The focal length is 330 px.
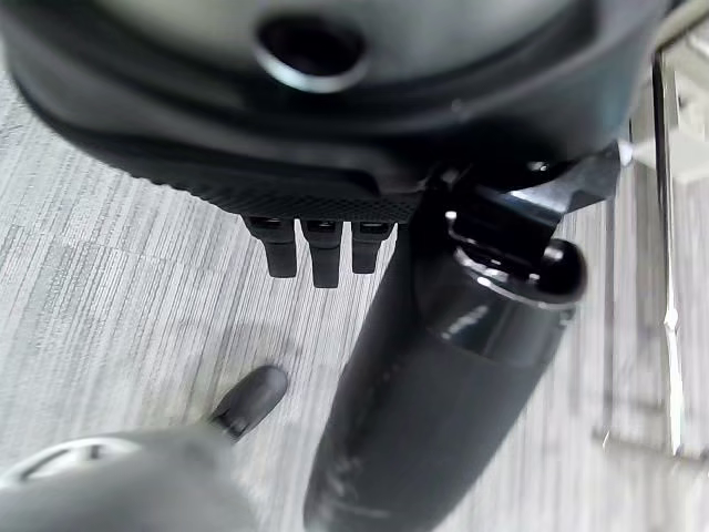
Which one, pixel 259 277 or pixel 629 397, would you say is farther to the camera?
pixel 629 397

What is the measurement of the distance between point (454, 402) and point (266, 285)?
1.859ft

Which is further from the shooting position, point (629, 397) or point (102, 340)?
point (629, 397)

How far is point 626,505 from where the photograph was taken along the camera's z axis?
30.09 inches

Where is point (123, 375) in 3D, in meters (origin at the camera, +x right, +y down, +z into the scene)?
(-0.379, 0.146, 0.518)

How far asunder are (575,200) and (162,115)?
7.4 cm

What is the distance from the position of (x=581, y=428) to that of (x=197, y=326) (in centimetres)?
82.6

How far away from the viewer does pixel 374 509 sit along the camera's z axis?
0.085 metres

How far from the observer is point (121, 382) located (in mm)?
516

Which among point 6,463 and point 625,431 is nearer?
point 6,463

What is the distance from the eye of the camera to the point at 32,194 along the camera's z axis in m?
0.516

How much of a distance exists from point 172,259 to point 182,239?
37mm

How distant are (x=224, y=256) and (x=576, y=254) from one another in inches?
23.49

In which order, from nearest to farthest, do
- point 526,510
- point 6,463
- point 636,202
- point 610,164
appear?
point 610,164 < point 6,463 < point 526,510 < point 636,202

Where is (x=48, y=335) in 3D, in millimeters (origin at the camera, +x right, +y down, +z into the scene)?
(-479, 82, 499)

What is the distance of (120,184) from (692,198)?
1390mm

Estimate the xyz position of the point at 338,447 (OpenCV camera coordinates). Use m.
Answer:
(-0.008, 0.044, 0.088)

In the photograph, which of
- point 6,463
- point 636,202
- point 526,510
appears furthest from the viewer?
point 636,202

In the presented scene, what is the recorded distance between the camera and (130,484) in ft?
0.606

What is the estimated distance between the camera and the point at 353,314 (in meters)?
0.634

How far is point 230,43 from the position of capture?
0.142 ft

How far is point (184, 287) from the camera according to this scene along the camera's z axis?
55.9 centimetres

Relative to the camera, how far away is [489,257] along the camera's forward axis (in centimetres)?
6.3
